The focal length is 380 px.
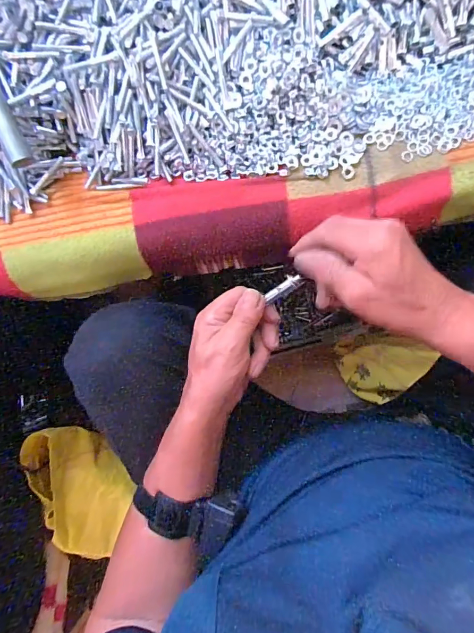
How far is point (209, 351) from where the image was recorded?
360 millimetres

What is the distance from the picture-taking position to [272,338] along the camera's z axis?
382mm

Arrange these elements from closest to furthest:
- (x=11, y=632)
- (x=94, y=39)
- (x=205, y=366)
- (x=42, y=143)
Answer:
(x=205, y=366) → (x=94, y=39) → (x=42, y=143) → (x=11, y=632)

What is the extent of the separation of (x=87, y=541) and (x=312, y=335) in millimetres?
526

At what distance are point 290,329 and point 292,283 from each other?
41.5cm

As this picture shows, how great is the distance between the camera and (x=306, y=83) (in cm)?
40.6

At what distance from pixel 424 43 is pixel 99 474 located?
726mm

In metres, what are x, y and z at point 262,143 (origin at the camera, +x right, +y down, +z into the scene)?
(0.029, -0.193, 0.427)

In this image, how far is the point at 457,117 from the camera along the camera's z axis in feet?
1.337

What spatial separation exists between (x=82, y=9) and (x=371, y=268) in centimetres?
42.7

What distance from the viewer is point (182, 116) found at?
1.390 ft

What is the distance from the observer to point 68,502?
0.579 m

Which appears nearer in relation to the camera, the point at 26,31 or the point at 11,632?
the point at 26,31

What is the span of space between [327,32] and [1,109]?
1.157 feet

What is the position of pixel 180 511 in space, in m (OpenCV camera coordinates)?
(-0.054, 0.187, 0.366)

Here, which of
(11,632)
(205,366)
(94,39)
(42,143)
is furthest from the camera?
(11,632)

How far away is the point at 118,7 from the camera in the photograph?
42.0 centimetres

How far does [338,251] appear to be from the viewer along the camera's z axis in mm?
323

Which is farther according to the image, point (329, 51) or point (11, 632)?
point (11, 632)

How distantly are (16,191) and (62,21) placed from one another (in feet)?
0.628

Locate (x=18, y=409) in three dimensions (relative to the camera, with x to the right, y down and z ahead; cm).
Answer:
(-31.3, 13.3, 54.7)

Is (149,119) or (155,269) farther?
(155,269)

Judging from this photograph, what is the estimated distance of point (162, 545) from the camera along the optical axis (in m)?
0.366
